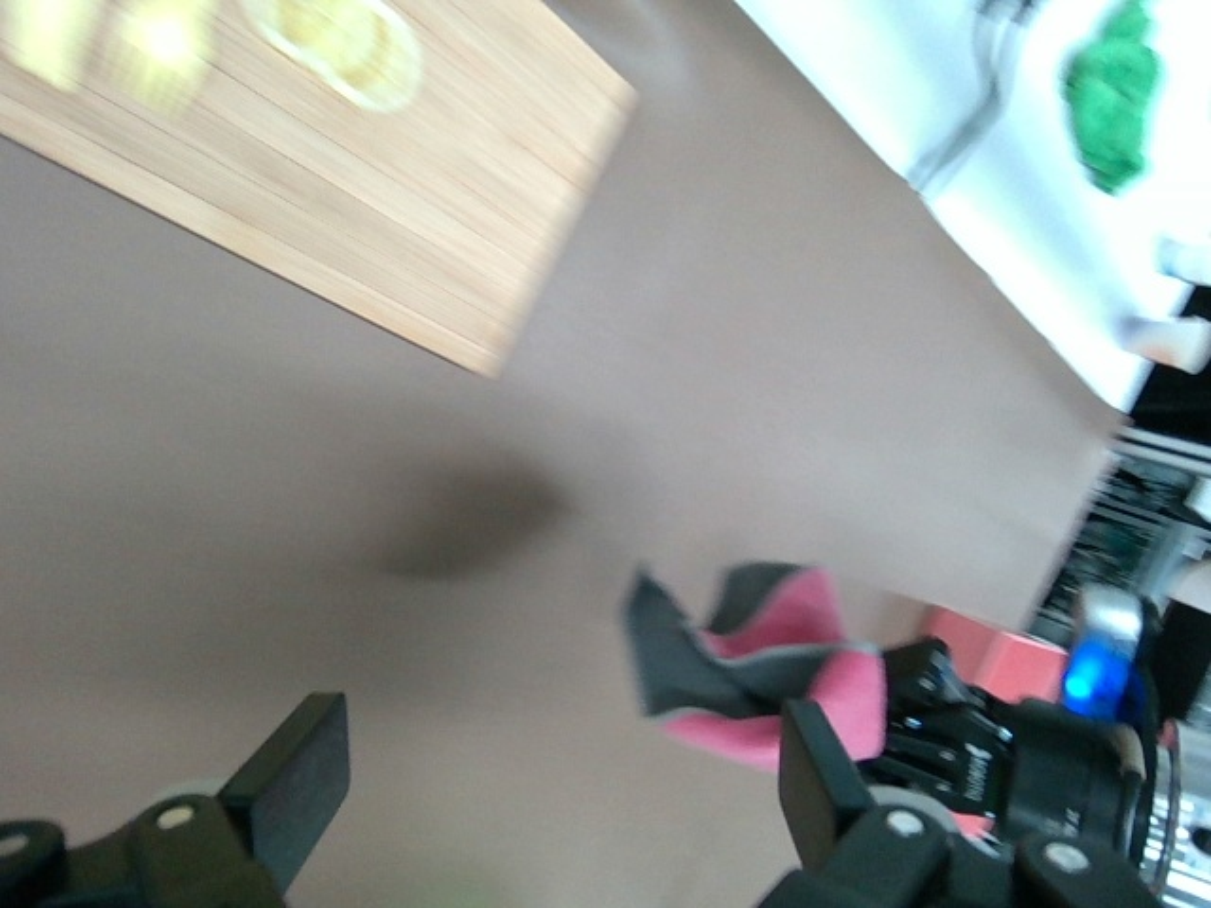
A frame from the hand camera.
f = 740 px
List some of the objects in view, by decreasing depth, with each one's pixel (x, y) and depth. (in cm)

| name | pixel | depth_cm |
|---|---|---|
| green cloth | [1109, 89] | 84.0 |
| wooden board | [438, 220] | 49.0 |
| yellow brush | [161, 52] | 38.0 |

